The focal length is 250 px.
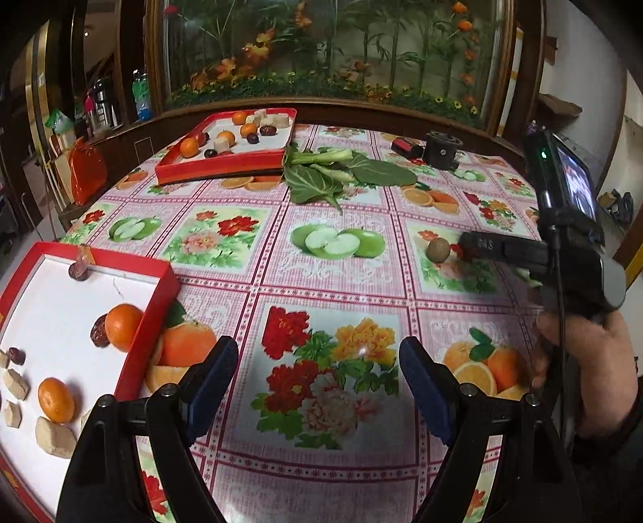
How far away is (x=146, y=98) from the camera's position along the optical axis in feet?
2.652

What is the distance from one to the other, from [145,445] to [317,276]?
0.180 metres

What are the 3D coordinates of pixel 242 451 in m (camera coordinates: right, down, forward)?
(-0.042, 0.100, 0.107)

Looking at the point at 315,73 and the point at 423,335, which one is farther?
the point at 315,73

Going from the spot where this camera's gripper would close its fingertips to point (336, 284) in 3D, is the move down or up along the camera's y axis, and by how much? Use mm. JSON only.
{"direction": "up", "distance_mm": 26}

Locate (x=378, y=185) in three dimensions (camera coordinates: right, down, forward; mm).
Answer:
(80, -115, 309)

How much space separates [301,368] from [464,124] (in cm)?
139.2

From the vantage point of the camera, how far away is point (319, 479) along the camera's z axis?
3.90 inches

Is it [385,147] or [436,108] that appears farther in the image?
[436,108]

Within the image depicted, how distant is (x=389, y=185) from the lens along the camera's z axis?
31.0cm

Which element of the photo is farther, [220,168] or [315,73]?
[315,73]

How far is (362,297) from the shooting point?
186 mm

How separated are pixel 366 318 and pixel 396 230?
11.3 cm

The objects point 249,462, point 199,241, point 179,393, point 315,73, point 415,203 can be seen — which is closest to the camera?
point 179,393

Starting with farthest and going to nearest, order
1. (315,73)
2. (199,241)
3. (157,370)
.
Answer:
(315,73), (199,241), (157,370)

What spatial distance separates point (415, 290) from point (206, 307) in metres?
0.165

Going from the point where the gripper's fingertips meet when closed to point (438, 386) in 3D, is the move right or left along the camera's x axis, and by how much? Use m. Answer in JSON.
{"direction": "right", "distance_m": 0.043}

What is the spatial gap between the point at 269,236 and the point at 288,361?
0.404 feet

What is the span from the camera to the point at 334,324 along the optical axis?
169 mm

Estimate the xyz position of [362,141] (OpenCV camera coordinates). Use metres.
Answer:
(0.086, -0.259, 0.435)

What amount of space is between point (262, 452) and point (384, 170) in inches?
14.35

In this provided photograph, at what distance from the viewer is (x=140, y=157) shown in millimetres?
994

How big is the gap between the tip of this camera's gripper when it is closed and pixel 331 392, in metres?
0.038

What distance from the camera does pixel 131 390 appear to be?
0.356 feet

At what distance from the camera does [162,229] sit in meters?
0.233

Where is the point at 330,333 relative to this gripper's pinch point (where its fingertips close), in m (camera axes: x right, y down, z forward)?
(0.008, 0.006, 0.033)

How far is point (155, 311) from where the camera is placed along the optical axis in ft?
0.467
